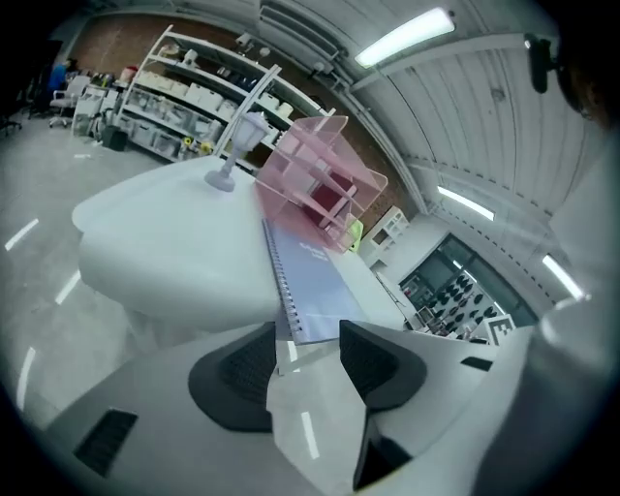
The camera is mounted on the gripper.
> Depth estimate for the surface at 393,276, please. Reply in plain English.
379.0 cm from the camera.
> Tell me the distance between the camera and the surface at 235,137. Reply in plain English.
Roughly 23.6 cm from the viewpoint.
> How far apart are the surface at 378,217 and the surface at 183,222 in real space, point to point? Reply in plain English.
~406.6 cm
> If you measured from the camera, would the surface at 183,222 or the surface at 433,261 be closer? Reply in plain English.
The surface at 183,222, I think.
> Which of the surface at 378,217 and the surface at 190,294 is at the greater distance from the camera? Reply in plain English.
The surface at 378,217 is further away.
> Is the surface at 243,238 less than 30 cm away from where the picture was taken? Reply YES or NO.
YES
